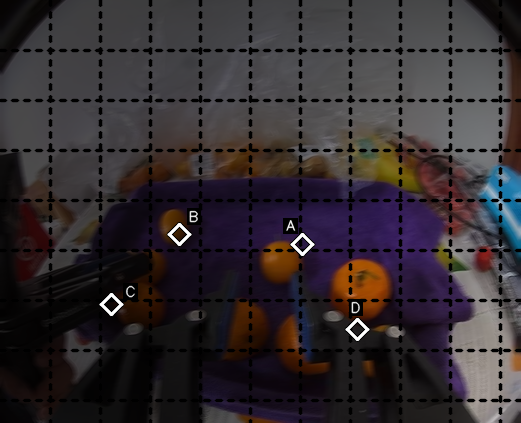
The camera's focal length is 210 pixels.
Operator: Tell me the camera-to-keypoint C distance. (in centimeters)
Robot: The camera is 14.1cm from keypoint C.
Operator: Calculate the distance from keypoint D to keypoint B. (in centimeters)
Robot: approx 19.1cm
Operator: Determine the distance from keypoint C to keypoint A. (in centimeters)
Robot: ~19.0cm
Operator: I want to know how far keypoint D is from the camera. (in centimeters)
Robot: Around 6.2cm.
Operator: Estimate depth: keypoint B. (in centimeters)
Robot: Roughly 20.9cm from the viewpoint.
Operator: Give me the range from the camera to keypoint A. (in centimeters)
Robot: Roughly 19.4cm from the viewpoint.
